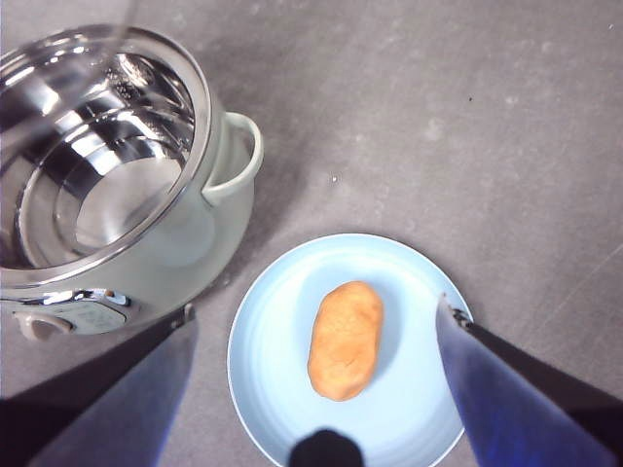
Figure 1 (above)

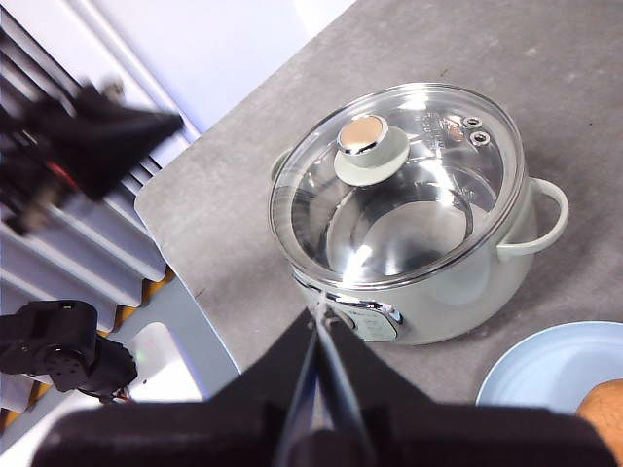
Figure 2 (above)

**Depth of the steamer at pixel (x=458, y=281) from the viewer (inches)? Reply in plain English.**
13.8 in from the camera.

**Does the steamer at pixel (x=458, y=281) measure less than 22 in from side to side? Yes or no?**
yes

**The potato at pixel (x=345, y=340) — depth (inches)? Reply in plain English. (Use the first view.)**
Roughly 12.6 in.

